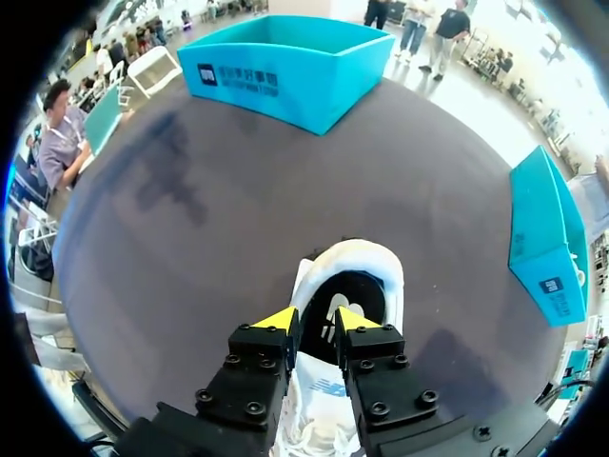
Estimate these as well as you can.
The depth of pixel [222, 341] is 19 cm.
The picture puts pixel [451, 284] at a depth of 23 cm.
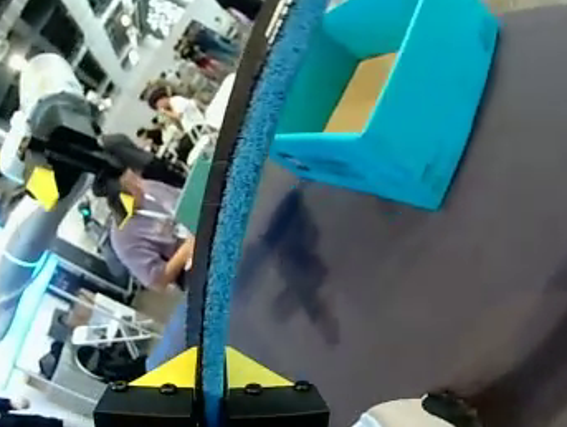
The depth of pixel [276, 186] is 76 cm.
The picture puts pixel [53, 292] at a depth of 360 cm.
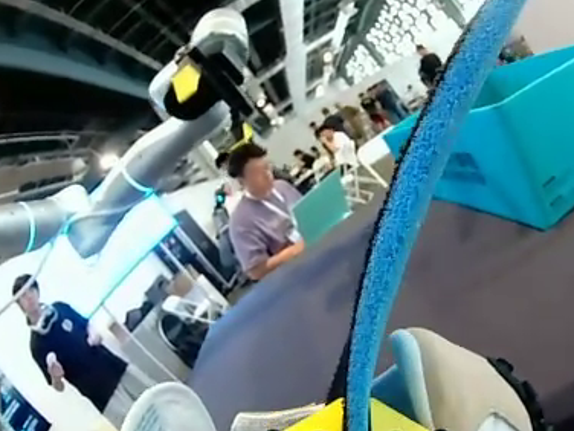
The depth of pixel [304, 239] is 137 cm.
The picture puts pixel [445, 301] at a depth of 28 cm.
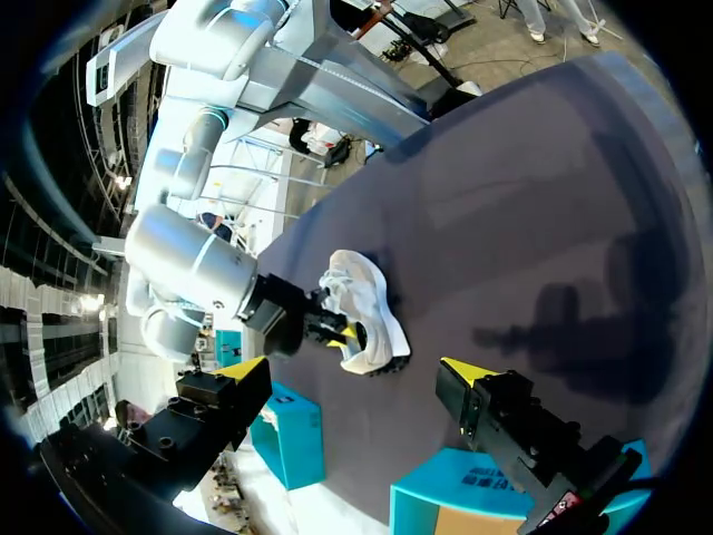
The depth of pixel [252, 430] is 75 cm.
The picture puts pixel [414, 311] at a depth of 42 cm.
